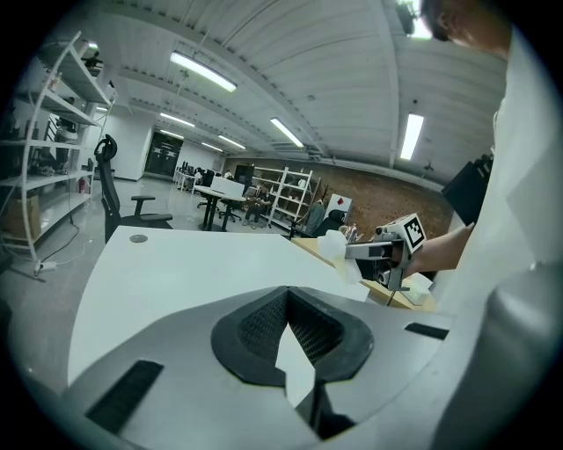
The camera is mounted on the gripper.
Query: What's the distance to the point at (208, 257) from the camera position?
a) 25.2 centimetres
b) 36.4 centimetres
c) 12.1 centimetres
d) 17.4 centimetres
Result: b
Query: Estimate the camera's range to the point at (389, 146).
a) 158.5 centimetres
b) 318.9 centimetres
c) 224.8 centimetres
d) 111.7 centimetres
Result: c
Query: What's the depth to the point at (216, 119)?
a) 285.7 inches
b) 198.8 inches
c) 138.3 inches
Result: c
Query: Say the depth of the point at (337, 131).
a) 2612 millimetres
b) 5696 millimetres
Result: a
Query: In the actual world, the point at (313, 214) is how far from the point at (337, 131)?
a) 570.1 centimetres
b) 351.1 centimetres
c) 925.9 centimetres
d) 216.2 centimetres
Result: d
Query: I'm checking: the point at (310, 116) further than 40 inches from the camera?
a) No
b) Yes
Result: b
